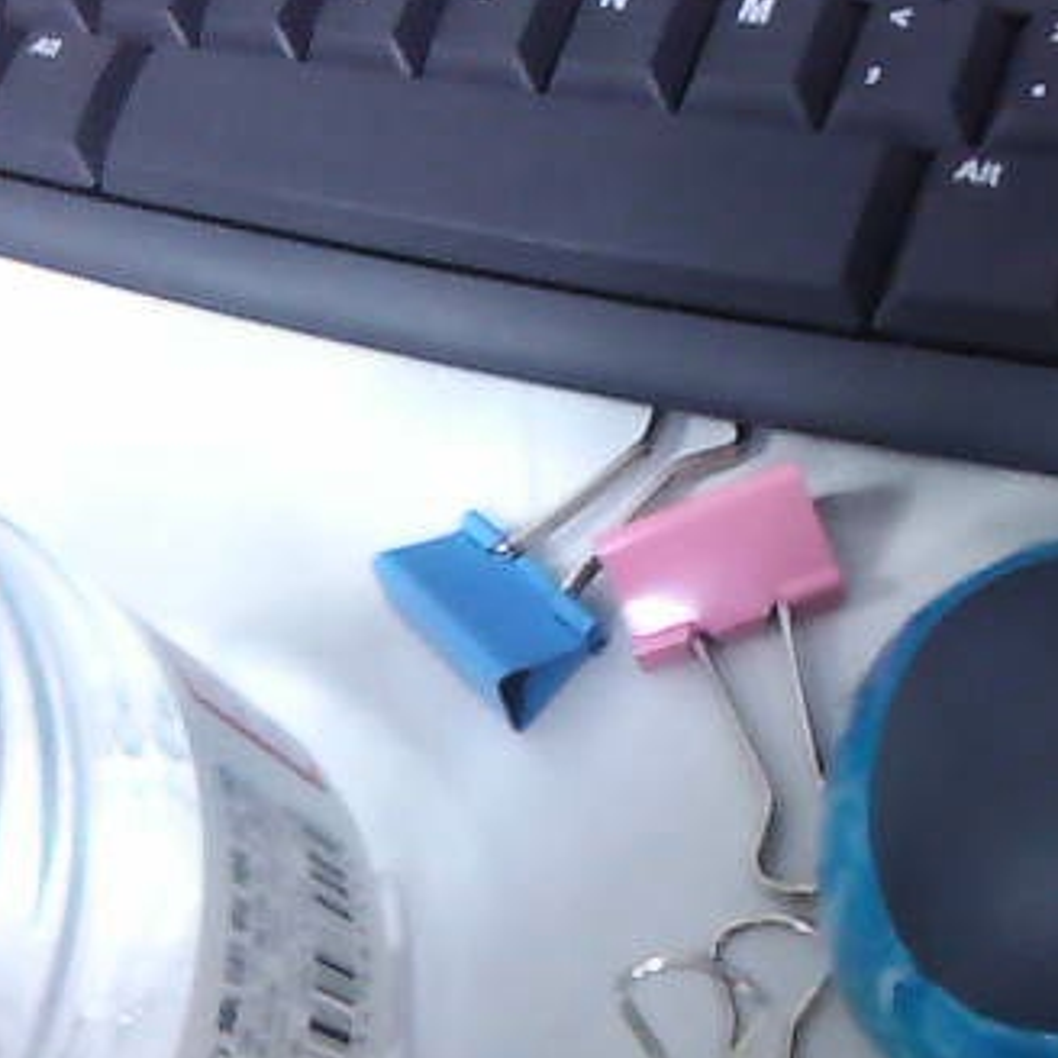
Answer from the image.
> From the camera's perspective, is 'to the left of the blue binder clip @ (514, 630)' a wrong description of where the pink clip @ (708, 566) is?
Yes
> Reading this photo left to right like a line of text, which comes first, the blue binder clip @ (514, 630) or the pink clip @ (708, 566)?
The blue binder clip
